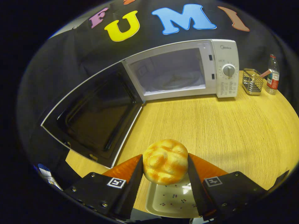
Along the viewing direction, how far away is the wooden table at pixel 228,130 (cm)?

21.4 cm

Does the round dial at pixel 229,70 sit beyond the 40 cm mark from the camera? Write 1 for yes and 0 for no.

0

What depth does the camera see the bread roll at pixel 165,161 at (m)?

0.107 m

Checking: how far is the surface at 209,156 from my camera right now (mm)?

191 mm

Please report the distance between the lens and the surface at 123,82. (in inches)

14.0 in

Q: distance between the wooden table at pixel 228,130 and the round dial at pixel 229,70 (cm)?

20.6 cm

